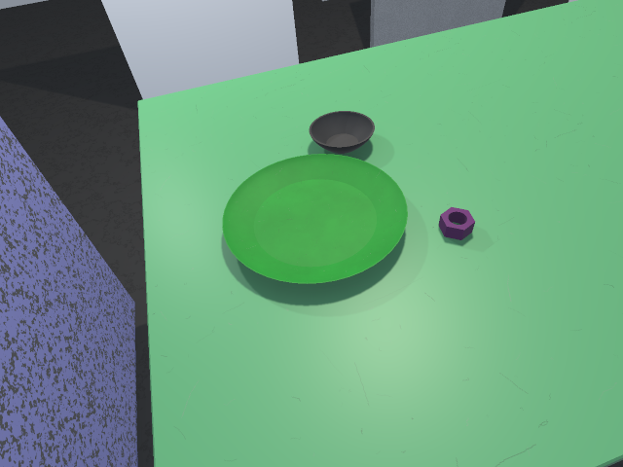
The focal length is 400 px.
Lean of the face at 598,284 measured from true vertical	90 degrees
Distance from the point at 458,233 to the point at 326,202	18.9 centimeters
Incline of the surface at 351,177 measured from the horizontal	23 degrees
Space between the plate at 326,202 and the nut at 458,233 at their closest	4.4 centimeters
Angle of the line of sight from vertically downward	43 degrees
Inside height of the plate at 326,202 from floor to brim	1.9 centimeters
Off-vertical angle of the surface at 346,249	90 degrees
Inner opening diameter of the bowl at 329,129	10.4 centimeters
